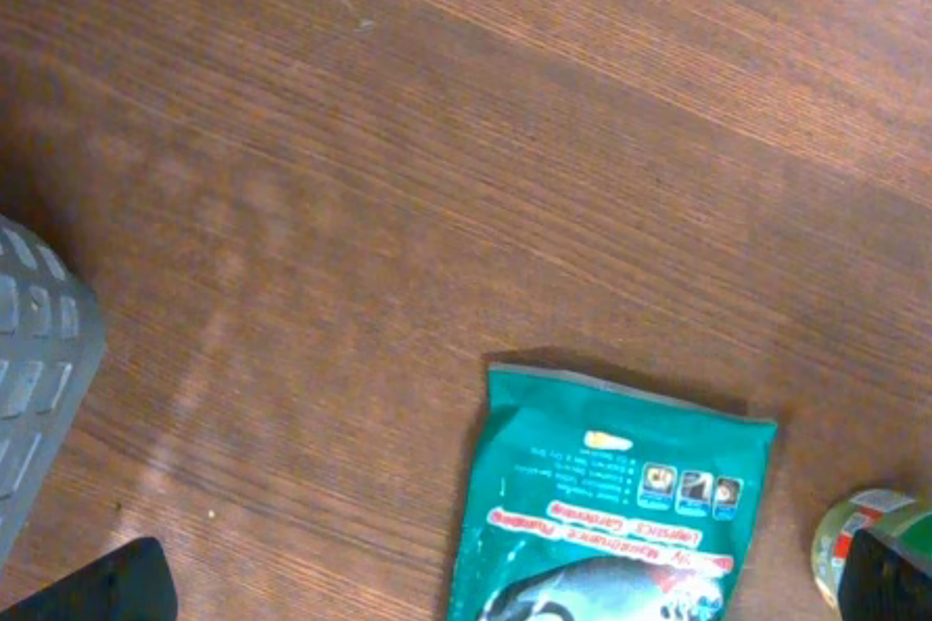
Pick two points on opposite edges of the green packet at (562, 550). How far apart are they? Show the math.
Physical size ≈ 12.9 cm
Edges: (462, 531), (735, 583)
Apparent size = √((735 - 462)² + (583 - 531)²) = 278 px
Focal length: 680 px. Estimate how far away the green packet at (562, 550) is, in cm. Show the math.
Distance from the camera = focal length × physical size / apparent size = 680 × 12.9 / 278 = 31.6 cm
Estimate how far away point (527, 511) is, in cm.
31.6
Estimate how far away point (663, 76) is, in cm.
35.6
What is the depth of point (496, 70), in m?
0.35
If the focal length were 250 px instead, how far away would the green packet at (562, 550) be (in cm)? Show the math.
Distance from the camera = focal length × physical size / apparent size = 250 × 12.9 / 278 = 11.6 cm
